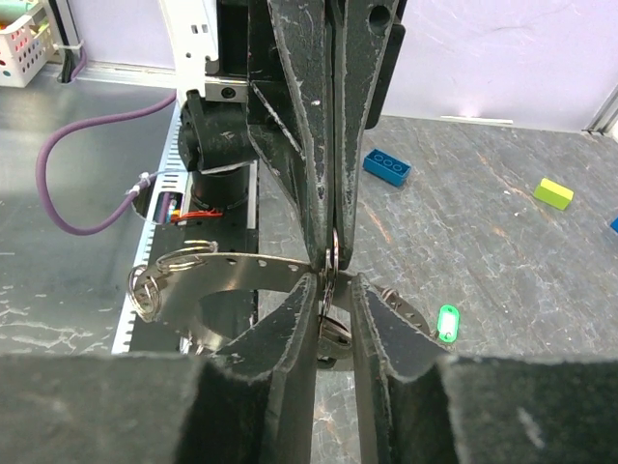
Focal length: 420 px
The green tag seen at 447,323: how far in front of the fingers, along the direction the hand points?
5.3 in
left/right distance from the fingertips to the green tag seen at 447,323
right 4.8 in
